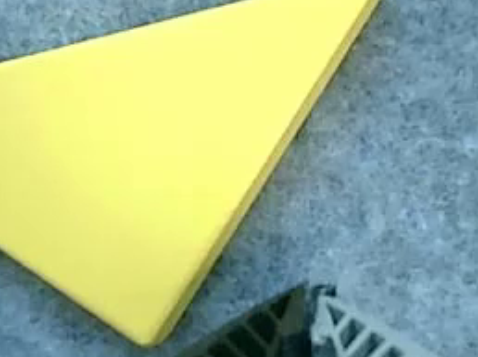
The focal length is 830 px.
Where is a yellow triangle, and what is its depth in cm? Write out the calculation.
Location: (108, 158)
Opposite edges: (99, 39), (172, 324)
Size in the image = √((172 − 99)² + (324 − 39)²) = 294 px
Real size ≈ 4.4 cm
Distance from the camera = focal length × real size ÷ size in the image = 830 × 4.4 ÷ 294 = 12.4 cm
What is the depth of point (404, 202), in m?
0.128
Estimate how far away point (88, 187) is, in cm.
12.4
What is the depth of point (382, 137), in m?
0.129
